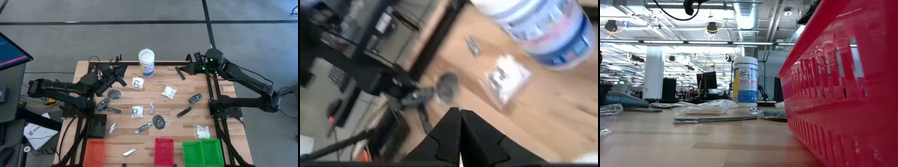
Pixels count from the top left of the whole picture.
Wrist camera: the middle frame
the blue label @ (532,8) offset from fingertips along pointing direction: 20.4 centimeters
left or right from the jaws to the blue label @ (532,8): right
